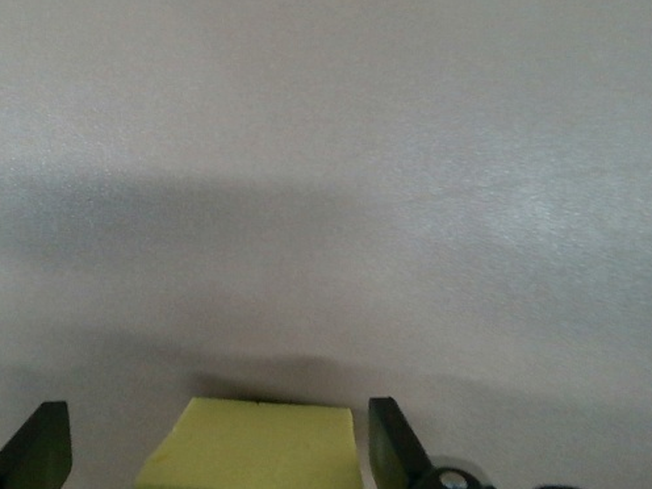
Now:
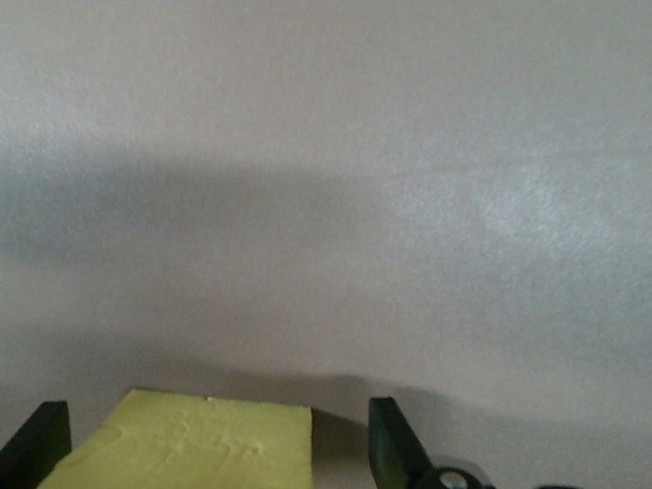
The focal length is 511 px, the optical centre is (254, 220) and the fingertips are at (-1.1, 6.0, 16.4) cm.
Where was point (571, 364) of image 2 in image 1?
[576, 359]
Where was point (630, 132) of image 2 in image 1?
[615, 153]
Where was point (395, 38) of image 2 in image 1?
[402, 82]
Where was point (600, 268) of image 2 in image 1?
[596, 273]
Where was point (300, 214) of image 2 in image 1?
[322, 234]
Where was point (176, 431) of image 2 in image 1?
[240, 432]
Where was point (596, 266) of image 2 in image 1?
[592, 271]
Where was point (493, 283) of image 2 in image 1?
[502, 291]
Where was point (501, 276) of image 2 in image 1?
[509, 284]
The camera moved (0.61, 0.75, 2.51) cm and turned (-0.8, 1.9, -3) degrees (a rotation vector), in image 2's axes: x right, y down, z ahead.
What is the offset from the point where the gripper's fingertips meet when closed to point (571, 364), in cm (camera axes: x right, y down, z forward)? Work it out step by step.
In image 1: (576, 359)
Lens distortion: small
Corrected for the turn = (576, 359) rotated by (0.8, -1.9, 3) degrees = (544, 365)
Parallax in x = 544 - 571 = -27 px
Pixels from centre = 544 - 254 = 290 px
Depth = (focal length * move right - pixels from centre * move ahead) / parallax = (511 * 0.61 - 290 * 2.51) / (-27) = (311.71 - 727.9) / (-27) = -416.19 / (-27) = 15.4 cm
Right of the camera ≈ 9.7 cm
Down from the camera ≈ 4.4 cm
From the fingertips = (right, down, depth) - fingertips = (9.7, 4.4, 15.4) - (-1.1, 6.0, 16.4) = (10.8, -1.6, -1.0) cm
Between the fingers? no
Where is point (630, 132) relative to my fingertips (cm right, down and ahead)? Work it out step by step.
In image 1: (615, 153)
Lens distortion: small
Corrected for the turn = (615, 153) rotated by (0.8, -1.9, 3) degrees = (594, 165)
Parallax in x = 594 - 630 = -36 px
Pixels from centre = 594 - 254 = 340 px
Depth = (focal length * move right - pixels from centre * move ahead) / parallax = (511 * 0.61 - 340 * 2.51) / (-36) = (311.71 - 853.4) / (-36) = -541.69 / (-36) = 15.0 cm
Right of the camera ≈ 11.2 cm
Down from the camera ≈ -2.6 cm
From the fingertips = (right, down, depth) - fingertips = (11.2, -2.6, 15.0) - (-1.1, 6.0, 16.4) = (12.3, -8.6, -1.4) cm
Between the fingers? no
